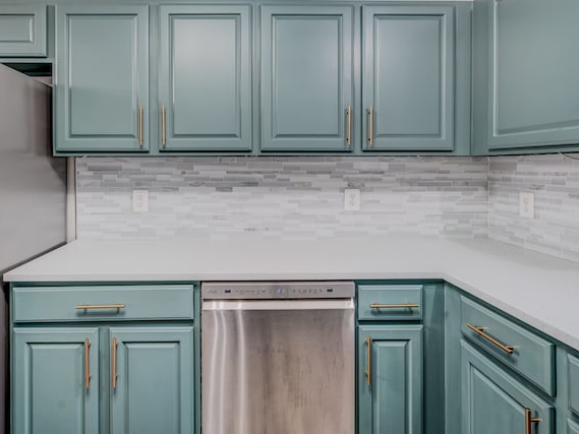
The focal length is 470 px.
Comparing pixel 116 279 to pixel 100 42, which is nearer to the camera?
pixel 116 279

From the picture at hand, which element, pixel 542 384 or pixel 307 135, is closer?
pixel 542 384

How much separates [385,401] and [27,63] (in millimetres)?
2057

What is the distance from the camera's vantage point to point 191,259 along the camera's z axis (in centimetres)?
195

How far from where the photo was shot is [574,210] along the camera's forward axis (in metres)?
1.82

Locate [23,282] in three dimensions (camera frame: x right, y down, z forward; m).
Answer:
(-0.96, 0.24, 1.71)

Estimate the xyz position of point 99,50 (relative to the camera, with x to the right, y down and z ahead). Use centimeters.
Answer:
(-83, -73, 205)

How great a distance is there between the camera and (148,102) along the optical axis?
2.06 m

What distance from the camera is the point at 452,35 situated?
2.08 meters

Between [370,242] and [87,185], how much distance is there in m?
1.47

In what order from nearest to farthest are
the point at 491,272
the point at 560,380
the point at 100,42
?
the point at 560,380, the point at 491,272, the point at 100,42

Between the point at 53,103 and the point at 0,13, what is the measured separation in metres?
0.44

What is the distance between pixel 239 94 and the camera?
207cm

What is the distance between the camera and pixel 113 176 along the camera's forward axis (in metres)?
2.40

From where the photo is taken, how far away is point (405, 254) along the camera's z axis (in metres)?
2.05

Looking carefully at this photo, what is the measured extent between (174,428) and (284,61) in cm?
156

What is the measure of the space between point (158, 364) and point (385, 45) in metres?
1.63

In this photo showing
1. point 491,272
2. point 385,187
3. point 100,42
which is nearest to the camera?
point 491,272

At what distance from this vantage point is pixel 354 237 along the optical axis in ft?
8.05

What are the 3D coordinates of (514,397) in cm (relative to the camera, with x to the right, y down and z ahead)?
(62, 50, 129)

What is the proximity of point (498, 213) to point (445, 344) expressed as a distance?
3.03ft

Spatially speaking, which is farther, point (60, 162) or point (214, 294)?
point (60, 162)

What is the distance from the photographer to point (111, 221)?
95.2 inches
